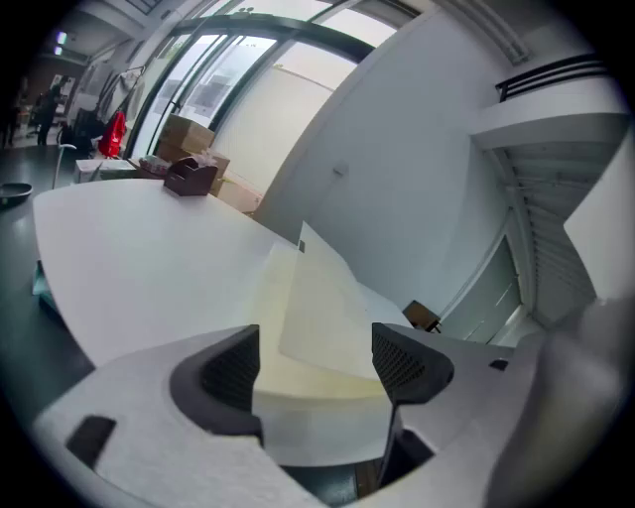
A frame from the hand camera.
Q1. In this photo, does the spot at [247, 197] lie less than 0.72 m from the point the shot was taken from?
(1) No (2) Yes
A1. 1

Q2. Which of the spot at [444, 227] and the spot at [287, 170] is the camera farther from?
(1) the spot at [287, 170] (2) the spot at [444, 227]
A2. 2

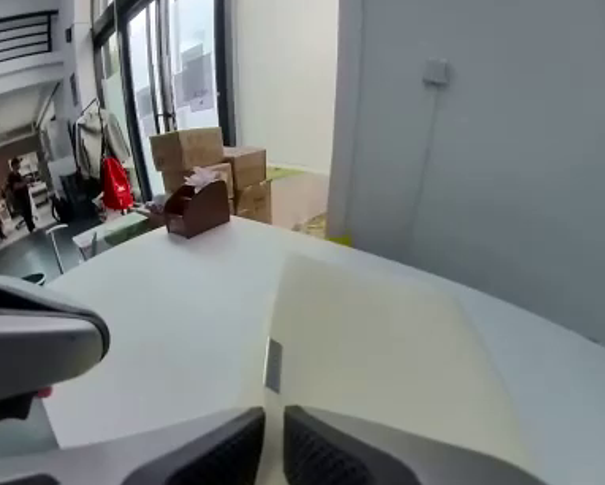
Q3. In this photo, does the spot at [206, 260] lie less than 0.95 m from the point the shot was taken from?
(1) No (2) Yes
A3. 2

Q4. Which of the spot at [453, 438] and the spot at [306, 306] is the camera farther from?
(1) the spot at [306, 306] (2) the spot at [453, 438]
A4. 1

